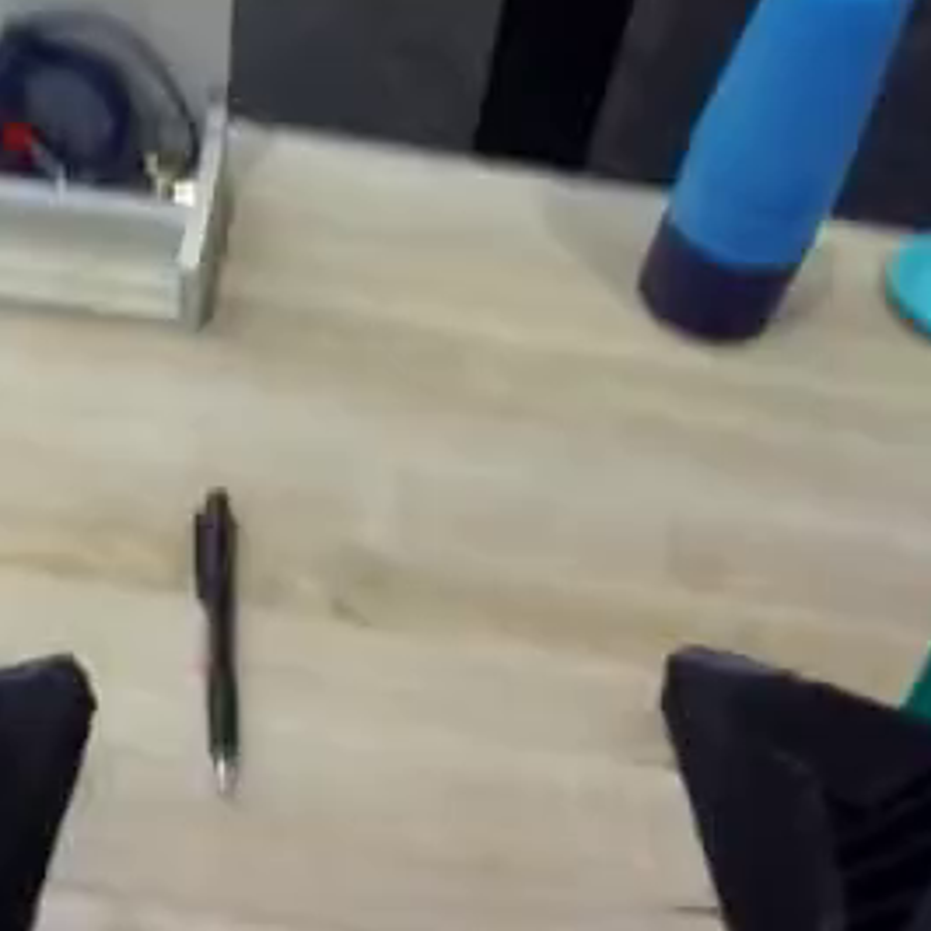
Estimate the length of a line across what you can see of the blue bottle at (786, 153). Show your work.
Real span ≈ 7.3 cm
Endpoints: (696, 115), (844, 178)
Span in the image = √((844 − 696)² + (178 − 115)²) = 161 px
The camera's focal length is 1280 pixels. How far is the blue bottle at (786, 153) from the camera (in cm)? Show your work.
Depth = focal length × real span / span in the image = 1280 × 7.3 / 161 = 58.0 cm
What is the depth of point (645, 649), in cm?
56.1
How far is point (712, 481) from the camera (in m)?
0.615
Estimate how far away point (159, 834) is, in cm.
49.3
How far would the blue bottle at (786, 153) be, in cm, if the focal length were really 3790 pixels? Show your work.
Depth = focal length × real span / span in the image = 3790 × 7.3 / 161 = 171.8 cm
